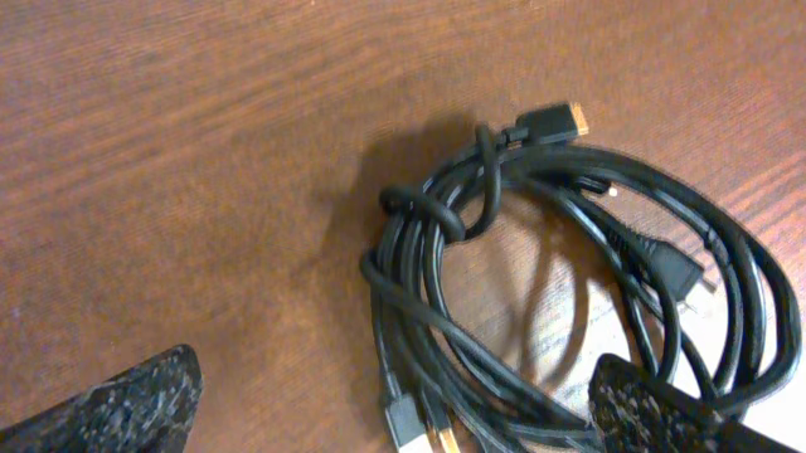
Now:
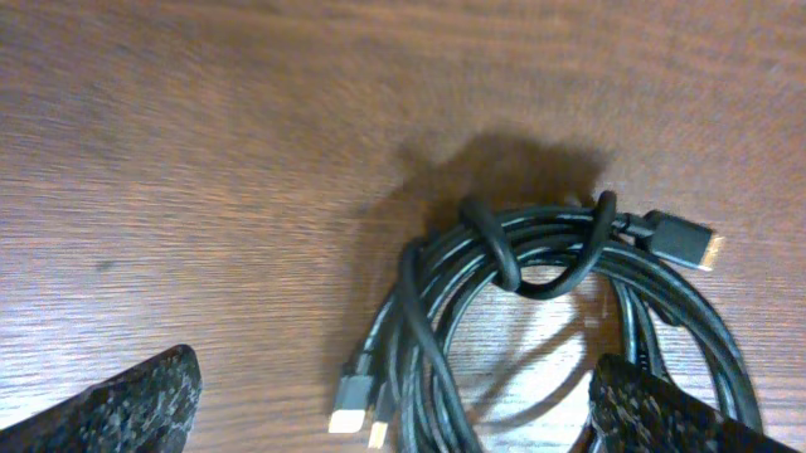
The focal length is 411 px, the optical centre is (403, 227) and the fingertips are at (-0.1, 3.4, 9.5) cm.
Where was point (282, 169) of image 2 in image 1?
[227, 266]
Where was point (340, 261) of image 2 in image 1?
[320, 312]
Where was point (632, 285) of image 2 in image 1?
[550, 178]
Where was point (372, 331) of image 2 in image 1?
[383, 353]
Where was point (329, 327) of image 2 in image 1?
[347, 378]
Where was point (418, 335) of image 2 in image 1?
[413, 313]
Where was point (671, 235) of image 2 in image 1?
[542, 122]
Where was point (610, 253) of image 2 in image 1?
[510, 162]
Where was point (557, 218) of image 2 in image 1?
[457, 163]
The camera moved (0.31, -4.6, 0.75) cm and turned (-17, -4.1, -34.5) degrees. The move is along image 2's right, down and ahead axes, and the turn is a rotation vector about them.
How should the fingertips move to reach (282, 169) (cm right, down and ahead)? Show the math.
Same point in image 1: (227, 266)
Lens distortion: small
Without the rotation = (227, 266) rotated by (17, 4.1, 34.5) degrees = (297, 49)
Parallax in y = 49 - 169 = -120 px
Pixels from centre = 49 - 227 = -178 px
Depth = (focal length · move down - pixels from centre · move ahead) / parallax = (411 · (-4.6) - (-178) · 0.75) / (-120) = (-1890.6 - (-133.5)) / (-120) = -1757.1 / (-120) = 14.6 cm
Right of the camera = (x - centre x) · depth / focal length = (282 - 403) · 14.6 / 411 = -4.3 cm
Down from the camera = (y - centre y) · depth / focal length = (169 - 227) · 14.6 / 411 = -2.1 cm
From the fingertips = (right, down, depth) - fingertips = (-4.3, -2.1, 14.6) - (-0.1, 3.4, 9.5) = (-4.2, -5.5, 5.1) cm
Between the fingers? no
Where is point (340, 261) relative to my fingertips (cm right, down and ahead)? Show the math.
Same point in image 1: (320, 312)
Lens distortion: small
Without the rotation = (320, 312) rotated by (17, 4.1, 34.5) degrees = (351, 143)
Parallax in y = 143 - 261 = -118 px
Pixels from centre = 143 - 227 = -84 px
Depth = (focal length · move down - pixels from centre · move ahead) / parallax = (411 · (-4.6) - (-84) · 0.75) / (-118) = (-1890.6 - (-63)) / (-118) = -1827.6 / (-118) = 15.5 cm
Right of the camera = (x - centre x) · depth / focal length = (340 - 403) · 15.5 / 411 = -2.4 cm
Down from the camera = (y - centre y) · depth / focal length = (261 - 227) · 15.5 / 411 = 1.3 cm
From the fingertips = (right, down, depth) - fingertips = (-2.4, 1.3, 15.5) - (-0.1, 3.4, 9.5) = (-2.3, -2.1, 6.0) cm
Between the fingers? no
